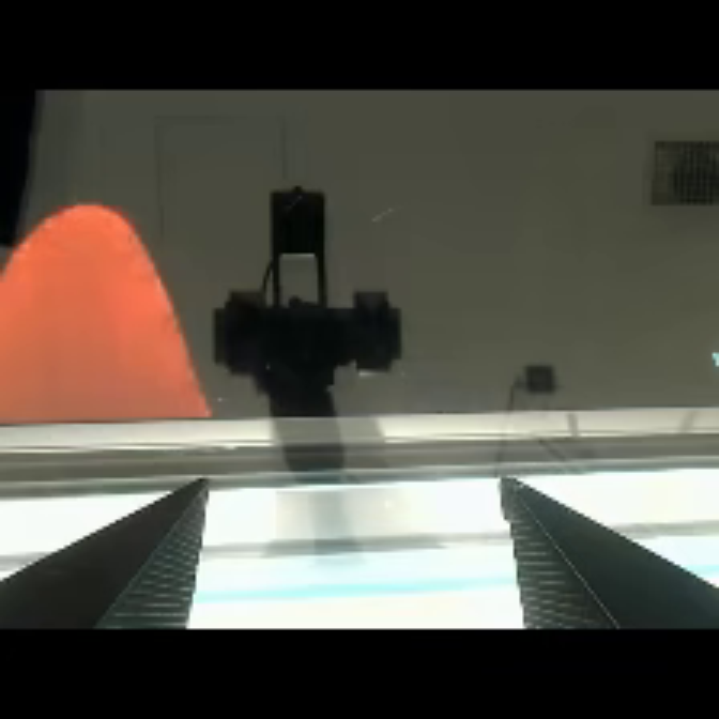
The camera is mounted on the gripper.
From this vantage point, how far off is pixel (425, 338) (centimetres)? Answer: The depth is 36.8 centimetres.
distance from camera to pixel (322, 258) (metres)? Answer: 0.358 metres, roughly.
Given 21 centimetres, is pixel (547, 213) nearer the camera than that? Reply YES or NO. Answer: NO
